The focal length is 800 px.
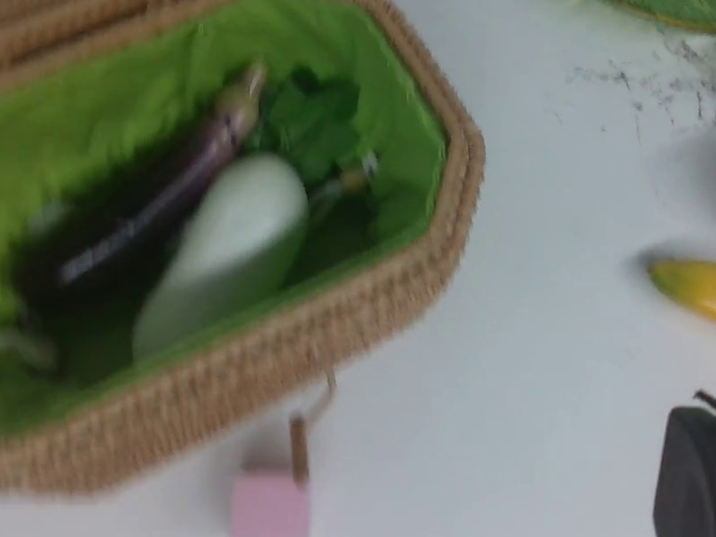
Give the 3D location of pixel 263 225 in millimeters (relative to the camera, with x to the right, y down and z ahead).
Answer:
(-45, -20, 381)

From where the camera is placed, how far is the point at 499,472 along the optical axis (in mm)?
425

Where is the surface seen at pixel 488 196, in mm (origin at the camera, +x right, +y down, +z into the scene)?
(77, -42, 468)

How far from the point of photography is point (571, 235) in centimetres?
46.3

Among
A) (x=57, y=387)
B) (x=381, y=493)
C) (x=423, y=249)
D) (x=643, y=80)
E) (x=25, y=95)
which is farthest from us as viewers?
(x=643, y=80)

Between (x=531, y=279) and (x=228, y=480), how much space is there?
0.20 m

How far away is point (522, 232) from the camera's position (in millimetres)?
462

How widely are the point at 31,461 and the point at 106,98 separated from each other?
17.3 cm

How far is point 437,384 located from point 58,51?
24.7cm

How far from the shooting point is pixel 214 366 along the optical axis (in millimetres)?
308

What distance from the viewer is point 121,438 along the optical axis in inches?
12.26

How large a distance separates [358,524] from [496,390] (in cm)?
10.2

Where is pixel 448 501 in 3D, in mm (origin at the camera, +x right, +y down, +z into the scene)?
(48, 123, 420)

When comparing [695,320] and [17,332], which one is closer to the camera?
[17,332]

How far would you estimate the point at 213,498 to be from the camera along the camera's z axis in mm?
418

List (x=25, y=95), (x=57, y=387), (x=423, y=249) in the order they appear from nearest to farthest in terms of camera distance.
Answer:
(x=423, y=249) < (x=25, y=95) < (x=57, y=387)

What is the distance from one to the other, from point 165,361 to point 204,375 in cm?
1.5

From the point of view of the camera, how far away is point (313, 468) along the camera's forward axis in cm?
42.4

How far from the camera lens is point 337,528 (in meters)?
0.41

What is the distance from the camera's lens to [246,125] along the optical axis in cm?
40.5

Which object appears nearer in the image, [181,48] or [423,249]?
[423,249]

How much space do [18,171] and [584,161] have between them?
12.19 inches

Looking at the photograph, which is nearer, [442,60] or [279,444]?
[279,444]
